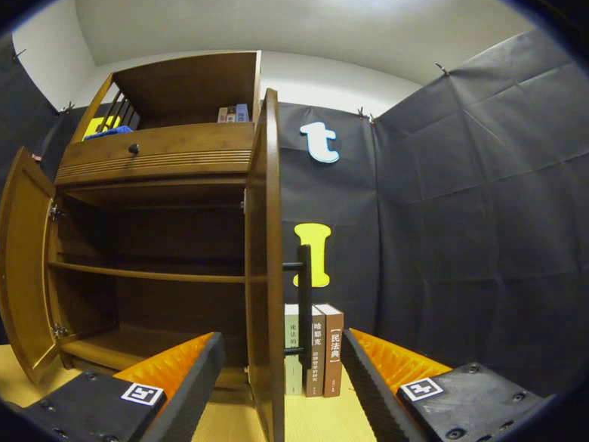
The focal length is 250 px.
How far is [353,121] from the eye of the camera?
1367mm

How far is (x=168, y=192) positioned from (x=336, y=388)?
0.709 m

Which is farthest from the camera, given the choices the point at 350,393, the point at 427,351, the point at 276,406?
the point at 427,351

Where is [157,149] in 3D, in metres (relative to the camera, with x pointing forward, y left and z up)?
(0.478, 0.317, 0.191)

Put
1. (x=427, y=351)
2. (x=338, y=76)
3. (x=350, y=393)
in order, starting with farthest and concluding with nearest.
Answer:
(x=338, y=76) → (x=427, y=351) → (x=350, y=393)

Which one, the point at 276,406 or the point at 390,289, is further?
the point at 390,289

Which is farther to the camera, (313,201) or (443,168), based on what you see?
(313,201)

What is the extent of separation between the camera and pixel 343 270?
1112 mm

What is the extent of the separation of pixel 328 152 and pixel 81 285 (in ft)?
4.213

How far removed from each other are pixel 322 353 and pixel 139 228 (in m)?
0.791

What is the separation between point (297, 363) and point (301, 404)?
0.135 m

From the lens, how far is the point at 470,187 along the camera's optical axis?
0.701 metres

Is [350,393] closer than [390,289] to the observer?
Yes

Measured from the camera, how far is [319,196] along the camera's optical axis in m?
1.175

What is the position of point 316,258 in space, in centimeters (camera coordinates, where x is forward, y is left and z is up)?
(110.4, -10.1, -19.4)

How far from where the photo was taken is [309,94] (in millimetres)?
1506

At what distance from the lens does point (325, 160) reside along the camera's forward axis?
1.216m

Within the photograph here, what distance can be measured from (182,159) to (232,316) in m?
0.642

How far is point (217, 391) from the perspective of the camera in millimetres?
489

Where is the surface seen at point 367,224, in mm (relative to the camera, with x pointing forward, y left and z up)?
(1183, -369, -21)

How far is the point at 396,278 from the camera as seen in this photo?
3.353 feet

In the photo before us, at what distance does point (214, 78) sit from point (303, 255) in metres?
0.905

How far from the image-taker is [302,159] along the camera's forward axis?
3.981 ft
